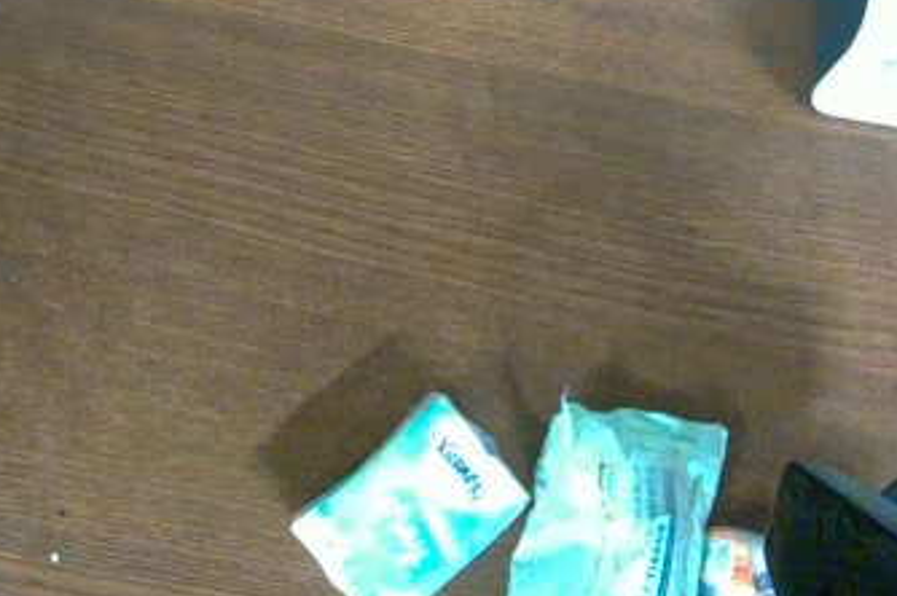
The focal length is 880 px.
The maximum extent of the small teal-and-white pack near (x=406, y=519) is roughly 7.7 centimetres.
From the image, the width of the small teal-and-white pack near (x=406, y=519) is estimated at 5.1 centimetres.
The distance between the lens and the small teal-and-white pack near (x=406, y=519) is 31.6 centimetres.
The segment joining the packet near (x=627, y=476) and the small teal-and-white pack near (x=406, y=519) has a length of 8.1 centimetres.
